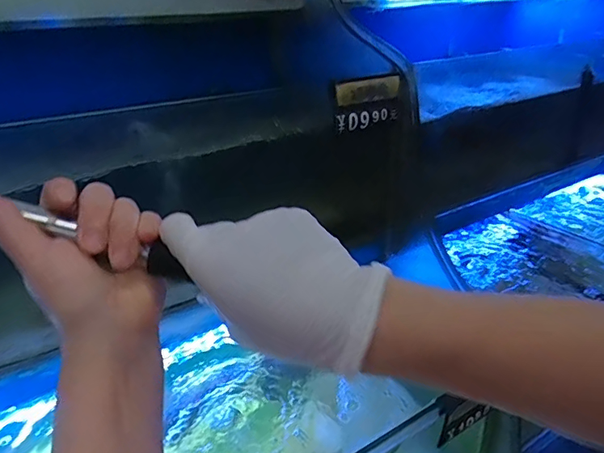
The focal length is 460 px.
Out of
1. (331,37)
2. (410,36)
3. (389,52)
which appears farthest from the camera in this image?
(410,36)

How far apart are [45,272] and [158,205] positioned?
397mm

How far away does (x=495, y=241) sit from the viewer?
43.16 inches

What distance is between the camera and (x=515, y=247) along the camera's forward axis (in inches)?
41.90

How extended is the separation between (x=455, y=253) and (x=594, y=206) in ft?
1.39

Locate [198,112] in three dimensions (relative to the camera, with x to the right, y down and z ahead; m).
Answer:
(-0.149, -0.165, 0.668)

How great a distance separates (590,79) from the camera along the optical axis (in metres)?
0.89

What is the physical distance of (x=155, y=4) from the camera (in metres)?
0.69

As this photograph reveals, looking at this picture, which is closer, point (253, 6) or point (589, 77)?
point (253, 6)

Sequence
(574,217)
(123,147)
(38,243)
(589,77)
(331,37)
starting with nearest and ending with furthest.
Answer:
(38,243)
(123,147)
(331,37)
(589,77)
(574,217)

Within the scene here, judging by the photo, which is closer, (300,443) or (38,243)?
(38,243)

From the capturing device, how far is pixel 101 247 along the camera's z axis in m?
0.28

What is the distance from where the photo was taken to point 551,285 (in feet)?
3.07

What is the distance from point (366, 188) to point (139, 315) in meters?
0.55

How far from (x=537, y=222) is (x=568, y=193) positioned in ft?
0.64

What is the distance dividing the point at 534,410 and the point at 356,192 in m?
0.57

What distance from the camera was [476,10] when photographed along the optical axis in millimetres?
877

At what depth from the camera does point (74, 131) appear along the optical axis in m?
0.61

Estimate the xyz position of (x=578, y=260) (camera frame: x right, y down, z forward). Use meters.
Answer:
(0.590, 0.073, 0.990)

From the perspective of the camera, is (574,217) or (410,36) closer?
(410,36)

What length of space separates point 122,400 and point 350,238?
1.996ft

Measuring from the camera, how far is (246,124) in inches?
24.49

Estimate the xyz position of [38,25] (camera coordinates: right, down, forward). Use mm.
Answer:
(-352, -269, 620)
